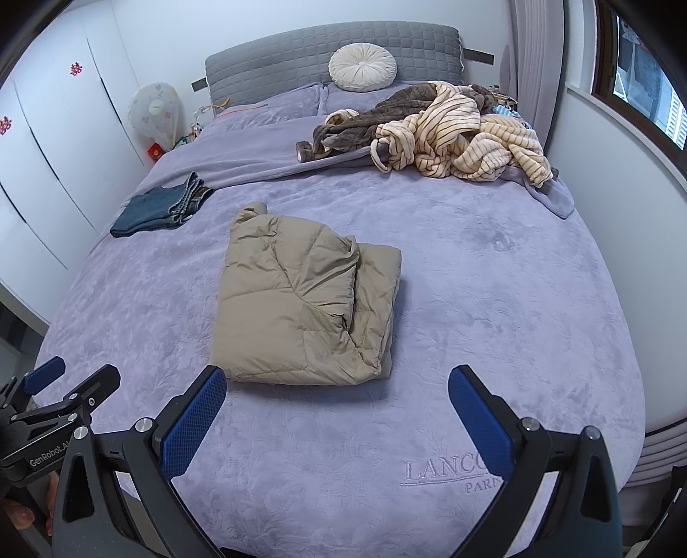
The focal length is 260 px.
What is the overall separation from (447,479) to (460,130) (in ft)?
2.504

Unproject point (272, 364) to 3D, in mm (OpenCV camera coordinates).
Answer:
(-84, 92, 328)

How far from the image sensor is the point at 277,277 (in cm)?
39.4

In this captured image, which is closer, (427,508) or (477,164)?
(427,508)

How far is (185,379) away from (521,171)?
39.06 inches

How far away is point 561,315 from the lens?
0.379 m

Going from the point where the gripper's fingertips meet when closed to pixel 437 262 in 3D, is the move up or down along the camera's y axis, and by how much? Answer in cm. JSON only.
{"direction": "up", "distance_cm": 9.6}

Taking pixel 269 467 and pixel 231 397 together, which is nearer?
pixel 269 467

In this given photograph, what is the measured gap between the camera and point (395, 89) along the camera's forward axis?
3.536 feet

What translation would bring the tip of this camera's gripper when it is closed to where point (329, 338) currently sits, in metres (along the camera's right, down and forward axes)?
(-0.012, 0.026, 0.226)

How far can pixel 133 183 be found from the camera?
1593mm

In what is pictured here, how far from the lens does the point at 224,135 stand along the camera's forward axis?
1.036 m

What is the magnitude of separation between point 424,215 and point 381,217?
0.102m

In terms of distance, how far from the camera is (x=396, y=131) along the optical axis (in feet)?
1.860

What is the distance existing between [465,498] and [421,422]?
14.2cm

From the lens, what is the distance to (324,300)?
369mm

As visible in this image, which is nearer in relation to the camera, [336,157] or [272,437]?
[272,437]

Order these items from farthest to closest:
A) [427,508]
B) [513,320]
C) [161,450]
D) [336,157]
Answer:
[336,157], [513,320], [427,508], [161,450]

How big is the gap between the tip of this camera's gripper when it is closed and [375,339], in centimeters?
22.9

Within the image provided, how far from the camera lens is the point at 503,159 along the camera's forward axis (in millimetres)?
563

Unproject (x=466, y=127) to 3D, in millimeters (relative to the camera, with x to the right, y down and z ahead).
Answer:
(348, -447, 554)

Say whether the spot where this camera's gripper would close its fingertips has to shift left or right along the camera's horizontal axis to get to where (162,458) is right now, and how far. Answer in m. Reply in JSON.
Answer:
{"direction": "left", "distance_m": 0.056}

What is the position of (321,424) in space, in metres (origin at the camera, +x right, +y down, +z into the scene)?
(-0.023, 0.194, 0.357)

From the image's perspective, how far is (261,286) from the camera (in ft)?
1.287

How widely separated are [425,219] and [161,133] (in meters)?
2.157

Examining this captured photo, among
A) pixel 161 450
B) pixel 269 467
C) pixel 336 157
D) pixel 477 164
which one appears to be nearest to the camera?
pixel 161 450

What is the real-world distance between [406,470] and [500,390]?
189mm
